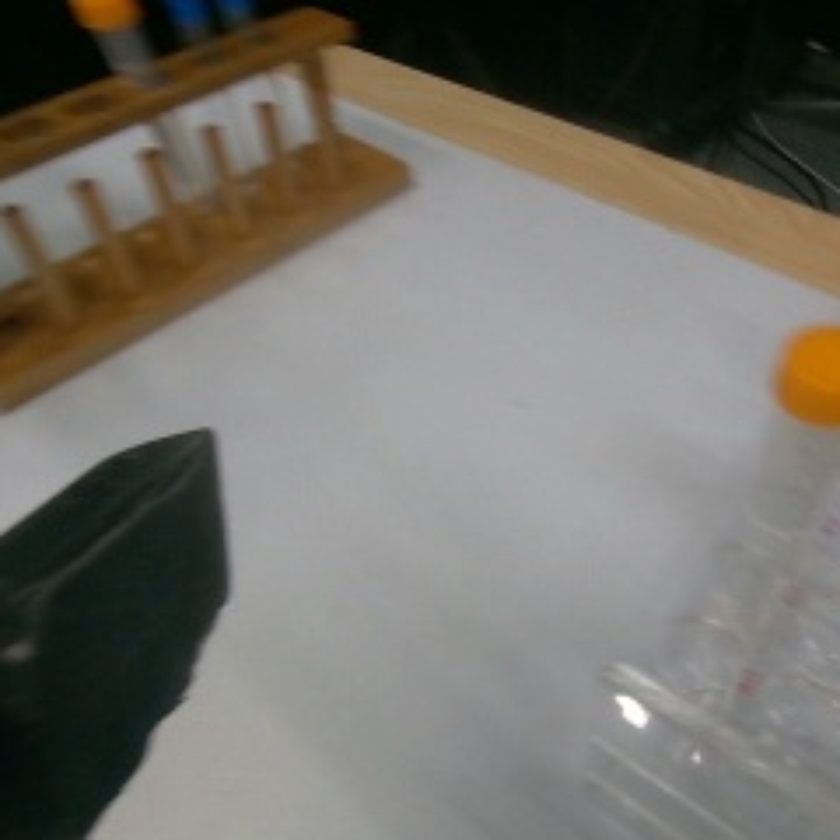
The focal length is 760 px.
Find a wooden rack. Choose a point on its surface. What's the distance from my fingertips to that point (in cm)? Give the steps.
Where the fingertips would meet: at (562, 463), depth ≈ 11.2 cm
Wooden rack: at (33, 330), depth ≈ 33.8 cm
Forward = object depth − fingertip depth = 33.8 − 11.2 = 22.6 cm
Right of the fingertips ≈ -21.9 cm
Down from the fingertips ≈ -4.6 cm
Straight-line distance = √(forward² + right² + down²) = √(22.6² + (-21.9)² + (-4.6)²) = 31.8 cm
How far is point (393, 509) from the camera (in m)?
0.28
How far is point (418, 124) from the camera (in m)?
0.53
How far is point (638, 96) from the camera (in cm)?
155.9
